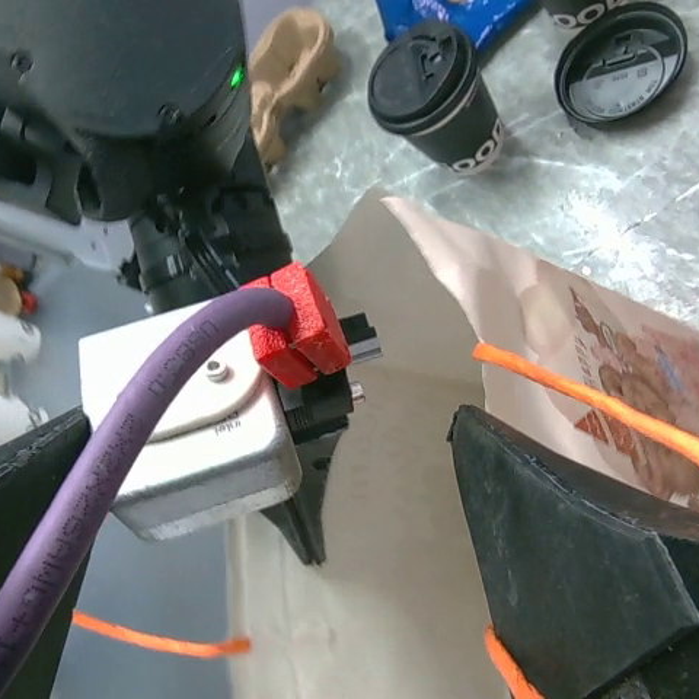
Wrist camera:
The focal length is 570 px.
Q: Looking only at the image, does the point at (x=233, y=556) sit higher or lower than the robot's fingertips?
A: lower
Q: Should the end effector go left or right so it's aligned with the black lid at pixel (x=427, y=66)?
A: right
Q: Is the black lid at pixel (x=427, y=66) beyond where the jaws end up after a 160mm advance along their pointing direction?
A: yes
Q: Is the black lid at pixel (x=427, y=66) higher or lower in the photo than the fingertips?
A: higher
